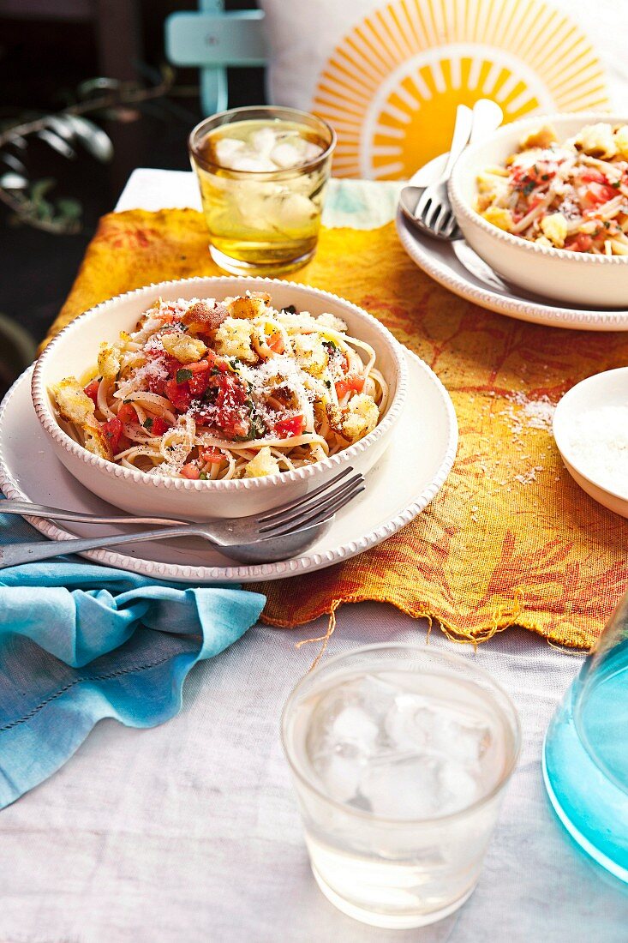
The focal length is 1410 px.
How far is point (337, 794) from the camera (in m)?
0.558
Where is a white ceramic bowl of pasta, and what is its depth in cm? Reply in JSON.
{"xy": [206, 492], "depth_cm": 69.7}
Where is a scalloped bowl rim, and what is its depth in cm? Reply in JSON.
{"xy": [215, 484], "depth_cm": 69.5}
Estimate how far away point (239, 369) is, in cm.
74.9
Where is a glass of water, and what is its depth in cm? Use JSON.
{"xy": [398, 777], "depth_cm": 56.4}
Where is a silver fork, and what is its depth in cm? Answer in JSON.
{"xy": [438, 190], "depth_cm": 102.3}
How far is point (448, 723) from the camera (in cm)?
58.0
